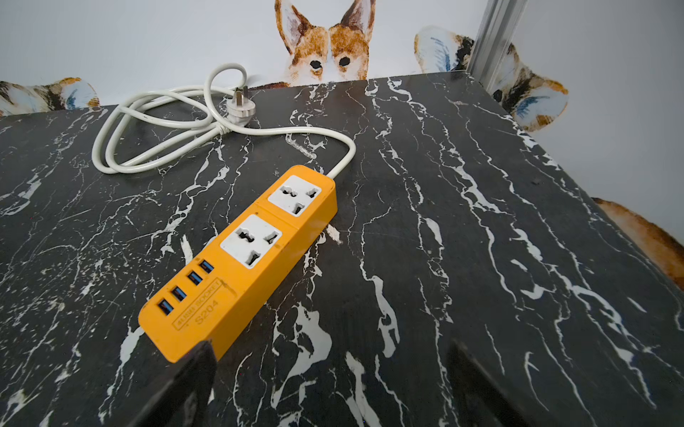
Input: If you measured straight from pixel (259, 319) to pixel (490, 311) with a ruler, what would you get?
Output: 163 mm.
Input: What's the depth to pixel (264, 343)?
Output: 163 mm.
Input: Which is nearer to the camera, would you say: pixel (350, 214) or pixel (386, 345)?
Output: Pixel (386, 345).
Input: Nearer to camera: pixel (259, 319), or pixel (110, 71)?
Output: Pixel (259, 319).
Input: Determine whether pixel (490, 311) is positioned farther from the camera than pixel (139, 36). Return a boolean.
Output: False
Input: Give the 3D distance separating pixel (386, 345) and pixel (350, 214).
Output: 106 mm.
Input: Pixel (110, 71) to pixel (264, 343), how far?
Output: 483 mm.
